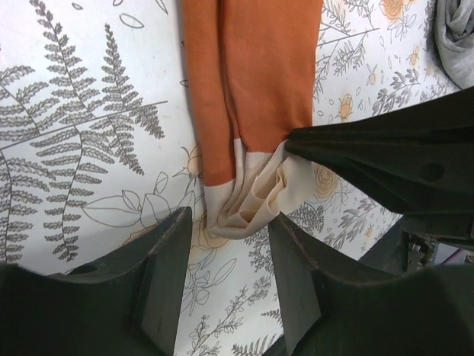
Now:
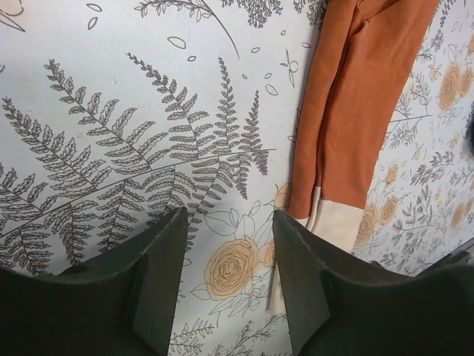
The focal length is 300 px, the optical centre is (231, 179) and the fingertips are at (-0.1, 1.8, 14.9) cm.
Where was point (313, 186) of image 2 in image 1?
[230, 138]
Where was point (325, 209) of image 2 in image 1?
[256, 163]
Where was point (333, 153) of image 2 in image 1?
[246, 93]
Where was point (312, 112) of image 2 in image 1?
[197, 41]
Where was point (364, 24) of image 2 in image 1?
out of view
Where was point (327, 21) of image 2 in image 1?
out of view
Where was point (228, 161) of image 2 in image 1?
[94, 130]
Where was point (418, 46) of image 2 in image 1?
out of view
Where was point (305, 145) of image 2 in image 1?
[201, 88]
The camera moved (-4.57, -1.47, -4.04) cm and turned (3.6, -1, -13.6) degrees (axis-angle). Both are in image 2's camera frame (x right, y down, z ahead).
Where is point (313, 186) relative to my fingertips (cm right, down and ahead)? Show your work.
Match in image 1: (230, 138)
Lens distortion: small
Without the rotation = (230, 138) rotated by (-3.6, 1, 13.6) degrees = (243, 158)
Parallax in x = 243 - 313 = -70 px
Pixels from centre = 243 - 231 = 12 px
Depth = (focal length * move right - pixels from centre * move ahead) / parallax = (300 * (-4.57) - 12 * (-4.04)) / (-70) = (-1371 - (-48.48)) / (-70) = -1322.52 / (-70) = 18.9 cm
Right of the camera = (x - centre x) * depth / focal length = (313 - 231) * 18.9 / 300 = 5.2 cm
Down from the camera = (y - centre y) * depth / focal length = (186 - 179) * 18.9 / 300 = 0.4 cm
Offset = (right, down, depth) - fingertips = (5.2, 0.4, 18.9) - (-0.1, 1.8, 14.9) = (5.3, -1.4, 4.0) cm
If I closed now, would that point be between the fingertips? no
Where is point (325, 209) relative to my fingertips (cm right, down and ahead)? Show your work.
Match in image 1: (256, 163)
Lens distortion: small
Without the rotation = (256, 163) rotated by (-3.6, 1, 13.6) degrees = (262, 189)
Parallax in x = 262 - 325 = -63 px
Pixels from centre = 262 - 231 = 31 px
Depth = (focal length * move right - pixels from centre * move ahead) / parallax = (300 * (-4.57) - 31 * (-4.04)) / (-63) = (-1371 - (-125.24)) / (-63) = -1245.76 / (-63) = 19.8 cm
Right of the camera = (x - centre x) * depth / focal length = (325 - 231) * 19.8 / 300 = 6.2 cm
Down from the camera = (y - centre y) * depth / focal length = (209 - 179) * 19.8 / 300 = 2.0 cm
Offset = (right, down, depth) - fingertips = (6.2, 2.0, 19.8) - (-0.1, 1.8, 14.9) = (6.3, 0.2, 4.9) cm
If I closed now, would that point be between the fingertips? no
